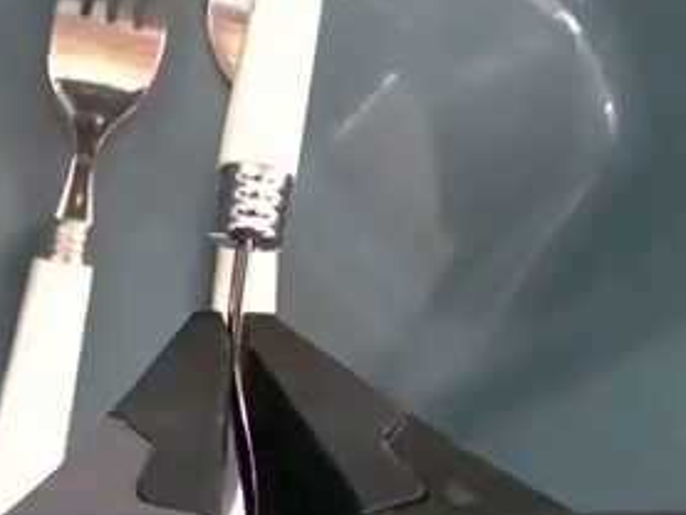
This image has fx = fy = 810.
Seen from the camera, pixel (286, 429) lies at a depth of 8.3 centimeters.
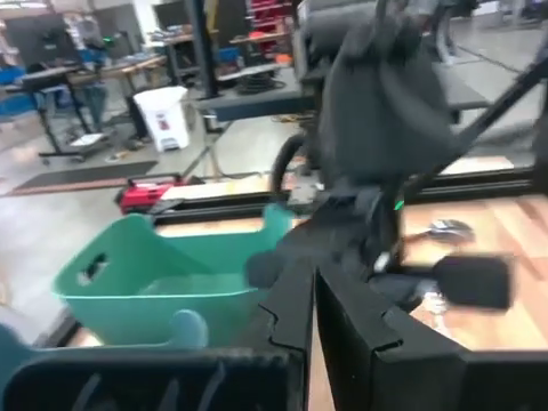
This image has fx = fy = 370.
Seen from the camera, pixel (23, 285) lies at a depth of 222.0 centimeters.
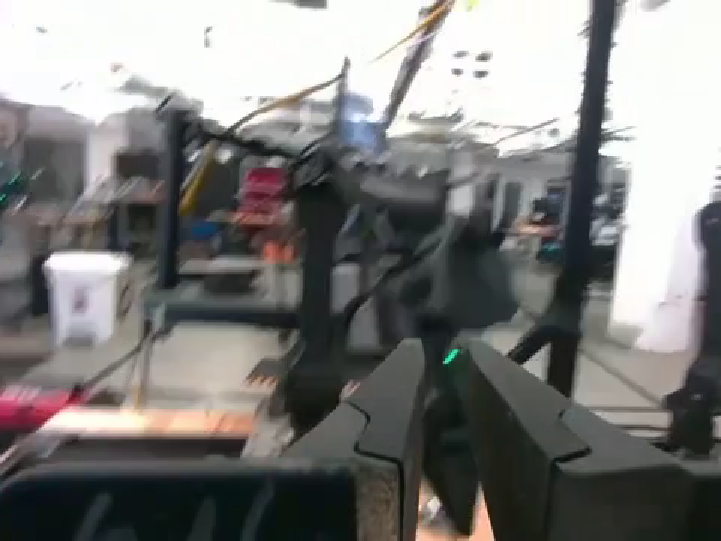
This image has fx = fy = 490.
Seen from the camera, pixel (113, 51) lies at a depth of 447.2 centimeters.
